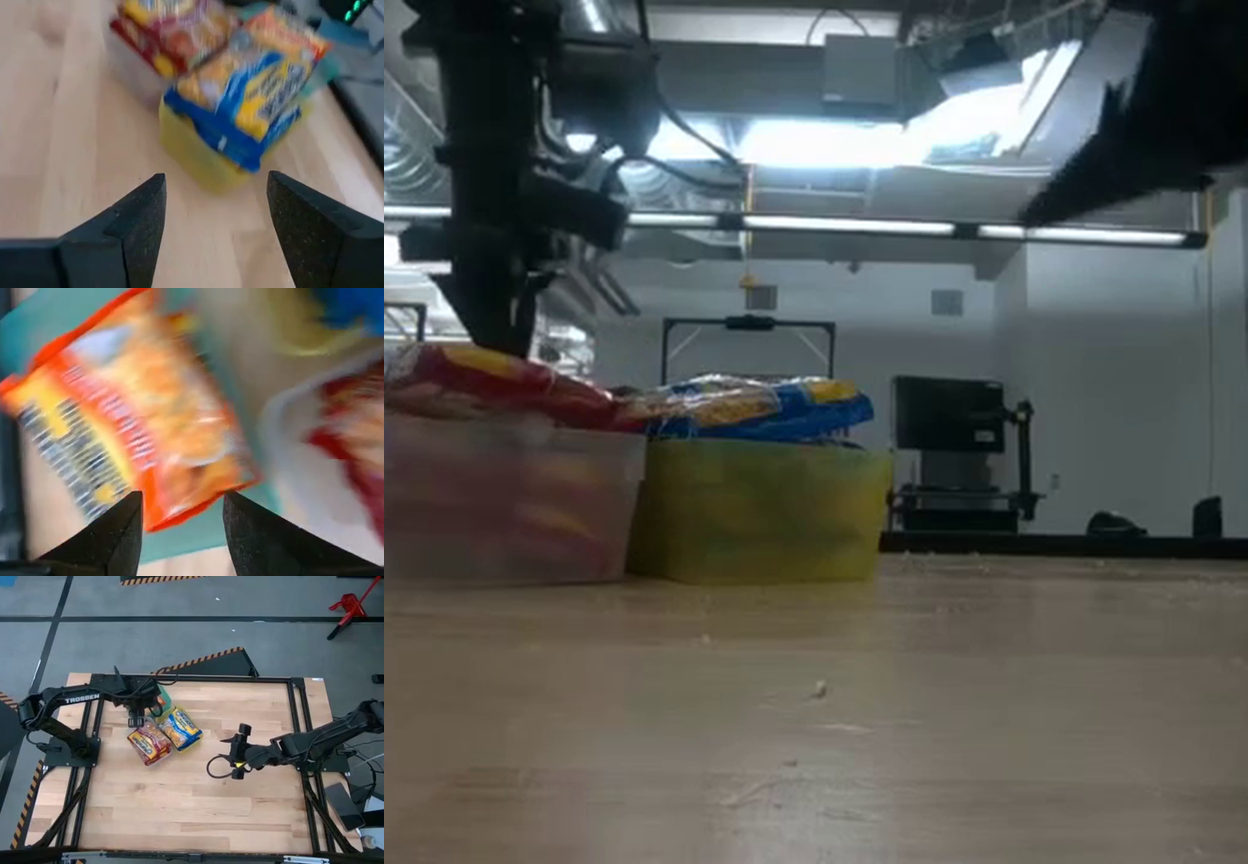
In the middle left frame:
How far is the green container @ (199, 542) displaced sideways from the gripper fingers? I need it in millimetres. Answer: Right 18 mm
How far from the camera would you say the orange noodle packet @ (126, 422) is? I need it in millimetres. Answer: 159 mm
The orange noodle packet @ (126, 422) sideways from the fingers: how far? I need it in millimetres. Answer: Left 26 mm
